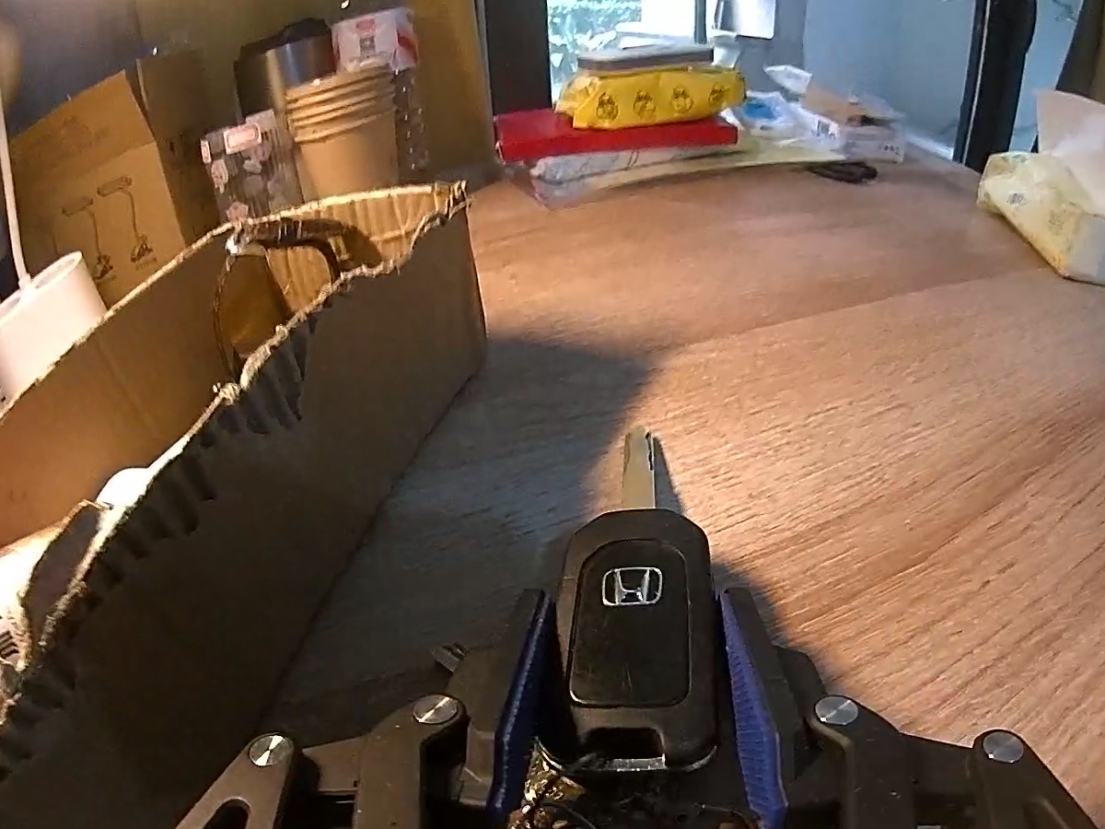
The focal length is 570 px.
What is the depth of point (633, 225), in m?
0.31
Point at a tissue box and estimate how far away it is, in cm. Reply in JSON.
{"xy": [1037, 193], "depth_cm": 27.6}
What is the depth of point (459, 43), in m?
0.34
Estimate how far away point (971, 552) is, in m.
0.14
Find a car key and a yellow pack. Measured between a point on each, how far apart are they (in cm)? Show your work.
Car key: pixel (633, 605), depth ≈ 11.3 cm
Yellow pack: pixel (653, 94), depth ≈ 35.2 cm
Offset across the image ≈ 29.0 cm
Depth offset = 35.2 - 11.3 = 23.9 cm
Distance = √(offset across the image² + depth offset²) = √(29.0² + 23.9²) = 37.6 cm
